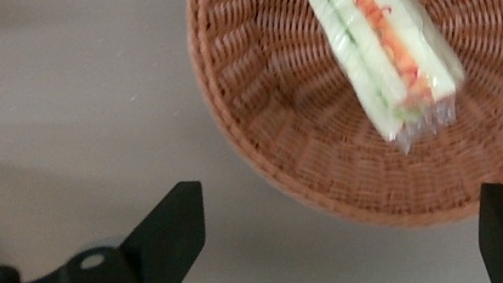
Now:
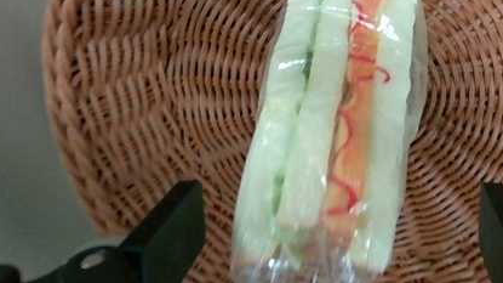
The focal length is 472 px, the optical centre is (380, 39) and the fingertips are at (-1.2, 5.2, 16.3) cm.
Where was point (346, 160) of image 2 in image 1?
[399, 59]
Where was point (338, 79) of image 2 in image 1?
[368, 29]
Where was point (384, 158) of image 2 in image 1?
[414, 42]
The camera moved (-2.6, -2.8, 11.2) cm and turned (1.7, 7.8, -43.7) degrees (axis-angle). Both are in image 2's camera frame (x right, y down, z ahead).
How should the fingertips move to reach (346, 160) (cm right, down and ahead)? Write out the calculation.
In image 1: (399, 59)
Lens distortion: small
Corrected for the turn = (399, 59) rotated by (-1.7, -7.8, 43.7) degrees = (316, 56)
Disparity in y = 56 − 160 = -104 px
Pixels from centre = 56 − 39 = 17 px
Depth = (focal length × move down − pixels from centre × move ahead) / disparity = (472 × (-2.8) − 17 × 11.2) / (-104) = (-1321.6 − 190.4) / (-104) = -1512 / (-104) = 14.5 cm
Right of the camera = (x − centre x) × depth / focal length = (346 − 380) × 14.5 / 472 = -1.0 cm
Down from the camera = (y − centre y) × depth / focal length = (160 − 39) × 14.5 / 472 = 3.7 cm
Offset = (right, down, depth) − fingertips = (-1.0, 3.7, 14.5) − (-1.2, 5.2, 16.3) = (0.2, -1.5, -1.8) cm
Between the fingers? maybe
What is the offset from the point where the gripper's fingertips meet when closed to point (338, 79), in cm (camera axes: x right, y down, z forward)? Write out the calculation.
In image 1: (368, 29)
Lens distortion: small
Corrected for the turn = (368, 29) rotated by (-1.7, -7.8, 43.7) degrees = (315, 13)
Disparity in y = 13 − 79 = -66 px
Pixels from centre = 13 − 39 = -26 px
Depth = (focal length × move down − pixels from centre × move ahead) / disparity = (472 × (-2.8) − (-26) × 11.2) / (-66) = (-1321.6 − (-291.2)) / (-66) = -1030.4 / (-66) = 15.6 cm
Right of the camera = (x − centre x) × depth / focal length = (338 − 380) × 15.6 / 472 = -1.4 cm
Down from the camera = (y − centre y) × depth / focal length = (79 − 39) × 15.6 / 472 = 1.3 cm
Offset = (right, down, depth) − fingertips = (-1.4, 1.3, 15.6) − (-1.2, 5.2, 16.3) = (-0.2, -3.9, -0.7) cm
Between the fingers? no
